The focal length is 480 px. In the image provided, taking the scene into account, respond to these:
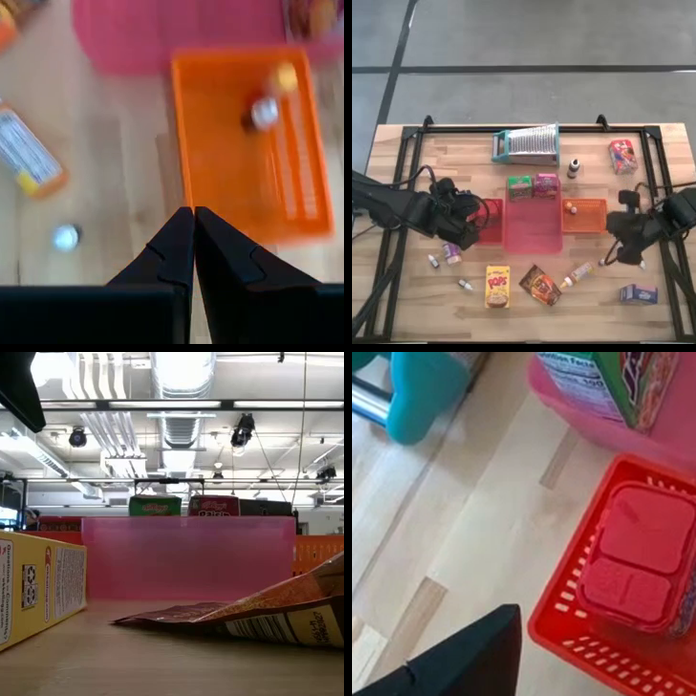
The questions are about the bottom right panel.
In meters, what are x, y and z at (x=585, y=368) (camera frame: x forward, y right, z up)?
(0.227, 0.030, 0.074)

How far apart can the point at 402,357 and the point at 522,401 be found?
0.088 meters

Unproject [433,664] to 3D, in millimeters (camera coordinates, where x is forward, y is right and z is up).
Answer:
(78, -14, -23)

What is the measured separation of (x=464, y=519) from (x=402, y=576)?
0.204ft

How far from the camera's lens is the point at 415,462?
0.385 m

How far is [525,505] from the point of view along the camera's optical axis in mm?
337

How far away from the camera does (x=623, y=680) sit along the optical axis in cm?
23.0

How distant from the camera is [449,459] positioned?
37.3 centimetres

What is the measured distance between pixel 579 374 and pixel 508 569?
14.6 centimetres

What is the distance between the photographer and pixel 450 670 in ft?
0.246

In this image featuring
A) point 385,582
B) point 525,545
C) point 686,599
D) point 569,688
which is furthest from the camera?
point 385,582

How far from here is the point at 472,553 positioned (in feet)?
1.127

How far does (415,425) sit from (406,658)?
16.2 cm

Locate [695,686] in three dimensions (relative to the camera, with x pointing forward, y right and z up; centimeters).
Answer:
(26.0, 9.9, -9.4)

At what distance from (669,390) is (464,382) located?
0.151m

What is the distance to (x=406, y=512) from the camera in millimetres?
375

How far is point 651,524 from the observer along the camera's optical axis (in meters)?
0.211

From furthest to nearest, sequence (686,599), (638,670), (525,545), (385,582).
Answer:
1. (385,582)
2. (525,545)
3. (638,670)
4. (686,599)

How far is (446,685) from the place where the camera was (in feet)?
0.229

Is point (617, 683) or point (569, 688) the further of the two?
point (569, 688)

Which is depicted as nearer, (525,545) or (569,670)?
(569,670)

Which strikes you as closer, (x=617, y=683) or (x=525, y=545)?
(x=617, y=683)

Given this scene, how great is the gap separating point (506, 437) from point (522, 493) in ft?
0.153
